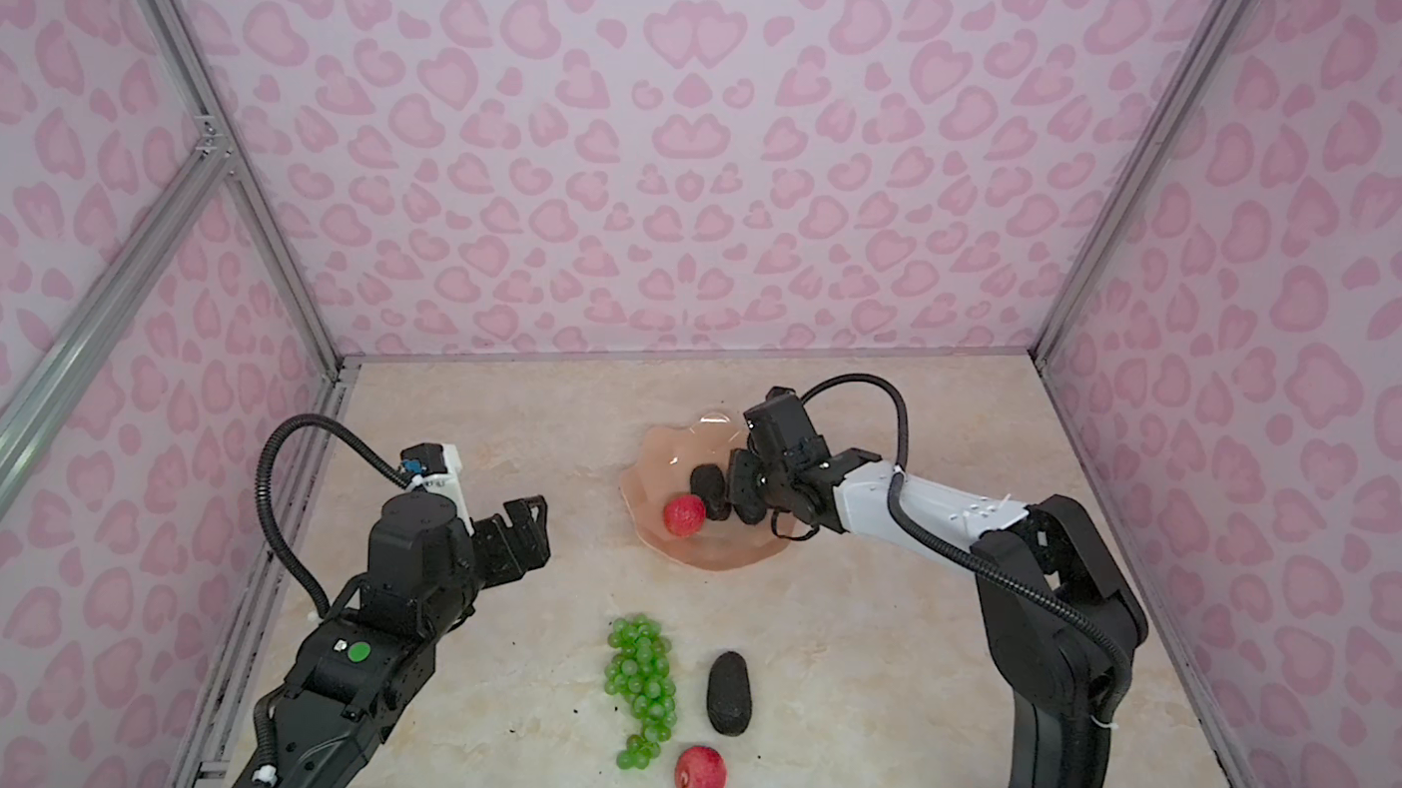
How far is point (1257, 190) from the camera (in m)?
0.84
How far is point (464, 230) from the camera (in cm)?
108.8
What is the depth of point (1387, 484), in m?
0.71
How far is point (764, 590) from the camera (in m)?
0.97
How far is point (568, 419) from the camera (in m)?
1.16
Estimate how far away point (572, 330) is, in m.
1.24
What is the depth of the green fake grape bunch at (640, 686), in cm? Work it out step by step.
Edge pixels: (629, 616), (652, 757)
Actual size ~ 15.5 cm
Size in the image = sqrt((652 - 629)**2 + (757 - 616)**2) = 143 px
Focal length ~ 750 px
Depth = focal length * actual size / size in the image = 750 * 15.5 / 143 = 81.3 cm
